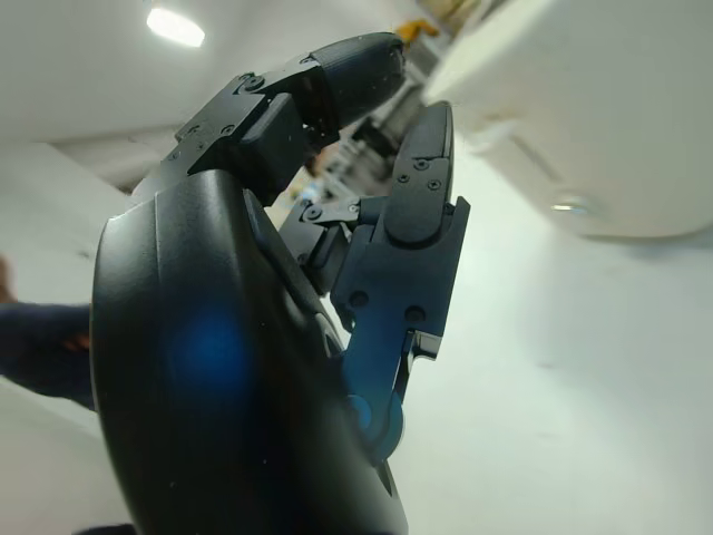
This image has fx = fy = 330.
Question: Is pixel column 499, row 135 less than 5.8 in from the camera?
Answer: no

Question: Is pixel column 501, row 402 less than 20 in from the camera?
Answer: yes

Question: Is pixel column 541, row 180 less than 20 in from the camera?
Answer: yes

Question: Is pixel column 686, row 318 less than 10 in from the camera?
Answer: yes

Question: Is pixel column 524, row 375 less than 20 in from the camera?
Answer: yes

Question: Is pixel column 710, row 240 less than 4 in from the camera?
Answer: no

